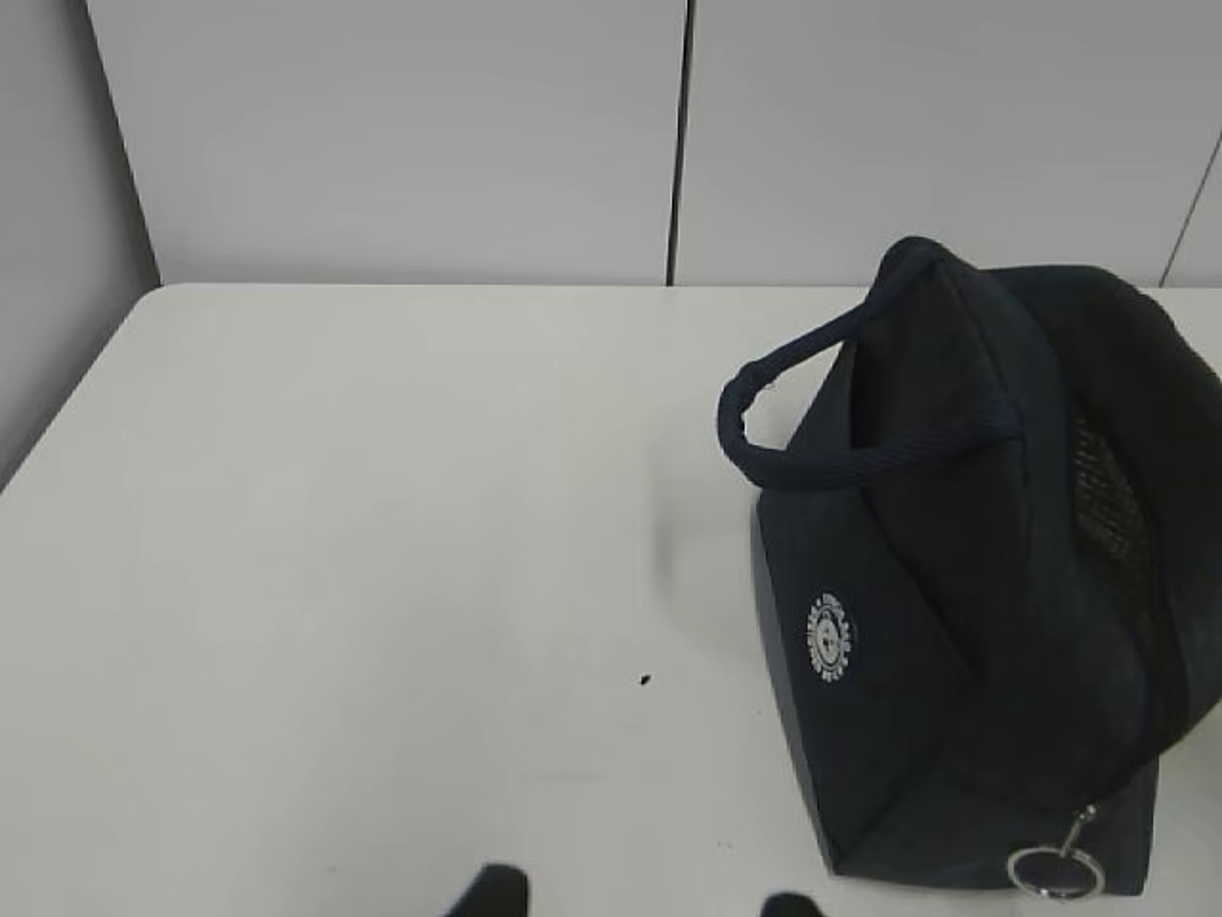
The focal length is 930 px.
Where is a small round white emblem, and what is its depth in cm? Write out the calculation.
Location: (825, 637)
Edges: (829, 595), (829, 682)
Apparent size = 682 - 595 = 87 px
True size ≈ 3.5 cm
Distance = focal length × true size / apparent size = 930 × 3.5 / 87 = 37.4 cm
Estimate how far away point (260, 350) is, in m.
0.575
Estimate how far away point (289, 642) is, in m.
0.428
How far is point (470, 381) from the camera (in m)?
0.556
